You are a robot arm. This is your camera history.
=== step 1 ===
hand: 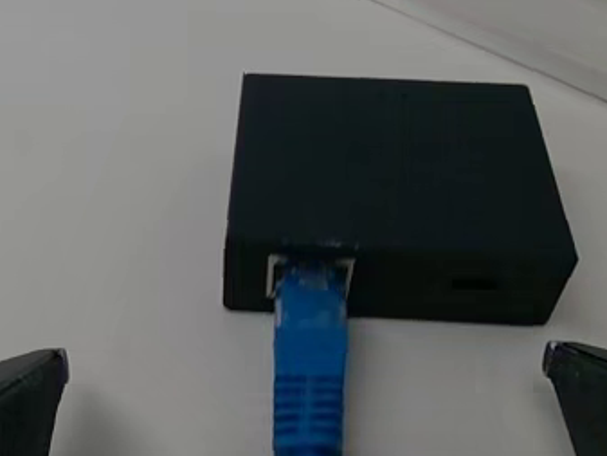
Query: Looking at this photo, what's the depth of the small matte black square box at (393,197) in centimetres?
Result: 11.9
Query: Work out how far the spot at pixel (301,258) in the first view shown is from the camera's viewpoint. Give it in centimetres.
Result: 11.3
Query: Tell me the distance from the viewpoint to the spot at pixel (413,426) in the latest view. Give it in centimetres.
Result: 10.8
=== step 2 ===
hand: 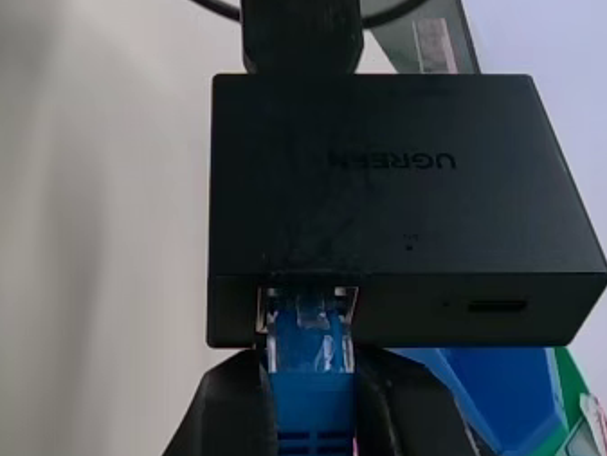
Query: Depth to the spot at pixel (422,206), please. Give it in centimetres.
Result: 10.6
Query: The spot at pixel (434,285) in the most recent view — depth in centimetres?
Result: 10.0
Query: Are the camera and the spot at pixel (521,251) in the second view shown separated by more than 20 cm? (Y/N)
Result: N.
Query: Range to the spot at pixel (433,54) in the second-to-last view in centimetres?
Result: 19.3
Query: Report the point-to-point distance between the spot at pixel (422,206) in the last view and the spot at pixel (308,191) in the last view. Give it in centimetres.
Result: 1.7
